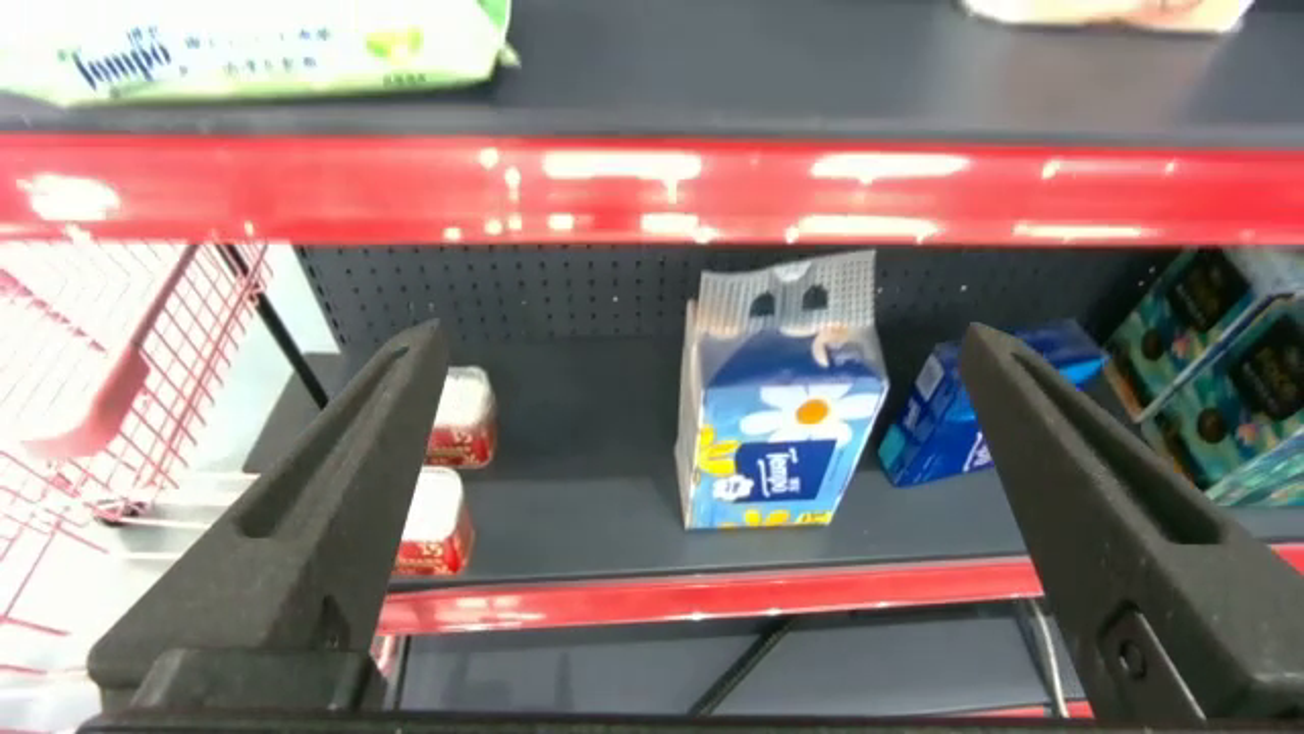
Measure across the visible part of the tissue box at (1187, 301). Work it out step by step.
True span: about 9.0 cm
Edge pixels: (1163, 271), (1220, 341)
Apparent span = sqrt((1220 - 1163)^2 + (341 - 271)^2) = 90 px
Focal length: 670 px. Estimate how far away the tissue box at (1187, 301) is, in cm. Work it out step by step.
Depth = focal length * true span / apparent span = 670 * 9.0 / 90 = 67.0 cm
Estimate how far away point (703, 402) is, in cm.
47.7
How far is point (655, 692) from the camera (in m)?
0.912
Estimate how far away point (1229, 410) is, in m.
0.612
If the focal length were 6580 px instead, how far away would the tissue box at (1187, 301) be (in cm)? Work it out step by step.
Depth = focal length * true span / apparent span = 6580 * 9.0 / 90 = 658.0 cm
